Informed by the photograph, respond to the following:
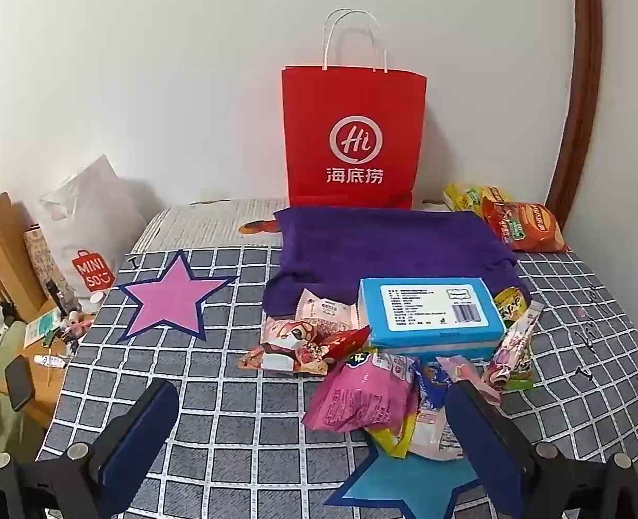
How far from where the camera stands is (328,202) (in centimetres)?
56.1

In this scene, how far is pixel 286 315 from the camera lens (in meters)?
0.389

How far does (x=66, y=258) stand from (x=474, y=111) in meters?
0.915

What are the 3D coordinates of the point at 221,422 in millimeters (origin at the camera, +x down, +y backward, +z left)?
(156, -271, 96)

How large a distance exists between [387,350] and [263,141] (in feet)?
1.543

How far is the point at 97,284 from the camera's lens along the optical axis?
1.827 feet

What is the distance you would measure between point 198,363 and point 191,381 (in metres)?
0.024

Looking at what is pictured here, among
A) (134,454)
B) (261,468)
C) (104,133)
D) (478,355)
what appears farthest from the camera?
(104,133)

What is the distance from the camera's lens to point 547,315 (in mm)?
384

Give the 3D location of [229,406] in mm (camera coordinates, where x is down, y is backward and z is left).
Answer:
(147, -288, 91)

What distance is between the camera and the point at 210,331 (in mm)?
365

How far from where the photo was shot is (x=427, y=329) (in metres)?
0.301

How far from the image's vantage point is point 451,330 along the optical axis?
0.300 metres

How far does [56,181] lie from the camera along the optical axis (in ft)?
1.850

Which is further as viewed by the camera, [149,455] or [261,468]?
[261,468]

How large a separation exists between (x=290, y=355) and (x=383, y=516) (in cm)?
17.0

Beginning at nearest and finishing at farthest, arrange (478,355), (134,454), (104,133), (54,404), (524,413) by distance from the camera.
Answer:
(134,454), (524,413), (478,355), (54,404), (104,133)

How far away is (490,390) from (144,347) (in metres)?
0.392

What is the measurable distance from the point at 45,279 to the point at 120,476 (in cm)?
79.2

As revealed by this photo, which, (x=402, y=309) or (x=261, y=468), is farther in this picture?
(x=402, y=309)

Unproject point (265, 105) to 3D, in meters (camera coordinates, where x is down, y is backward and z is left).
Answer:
(-0.295, -0.554, 0.099)

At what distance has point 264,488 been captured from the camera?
0.703 ft
